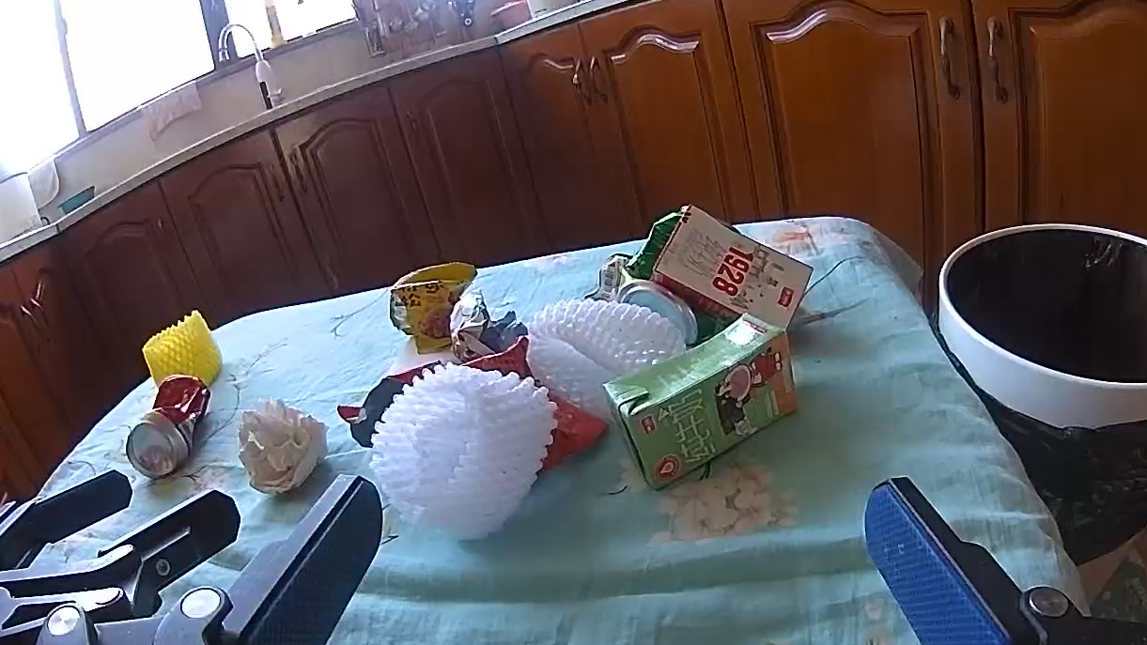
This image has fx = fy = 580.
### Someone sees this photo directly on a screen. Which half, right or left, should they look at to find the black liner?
Right.

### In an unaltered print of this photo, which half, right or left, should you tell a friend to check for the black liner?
Right.

